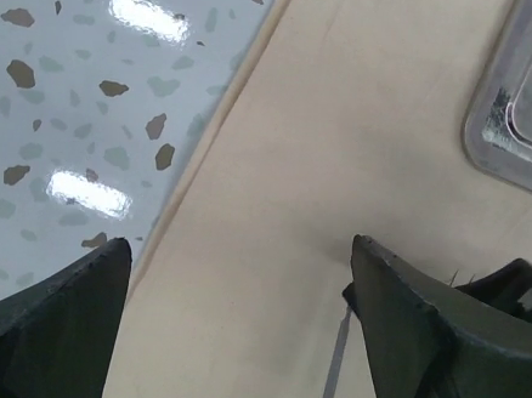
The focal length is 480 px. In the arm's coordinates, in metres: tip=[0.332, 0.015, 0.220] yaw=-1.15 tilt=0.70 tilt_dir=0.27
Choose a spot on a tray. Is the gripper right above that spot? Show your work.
Tray: pixel (527, 66)
Where the gripper would land: (217, 157)
Offset right in the picture ≈ 0.244 m
Offset up in the picture ≈ 0.070 m
Picture right, in the arm's axes = (cos(yaw), sin(yaw)) = (cos(-1.15), sin(-1.15)) = (0.408, -0.913)
Picture up, in the arm's axes = (-sin(yaw), cos(yaw)) = (0.913, 0.408)
Move = offset right × picture right + offset up × picture up = 0.244 × (0.408, -0.913) + 0.070 × (0.913, 0.408) = (0.163, -0.194) m
New position = tip + move = (0.332, 0.015) + (0.163, -0.194) = (0.495, -0.179) m
Distance to move = √(0.163² + (-0.194)²) = 0.253 m
Lined up (within 0.02 m)? 0.253 ≥ 0.02, so no
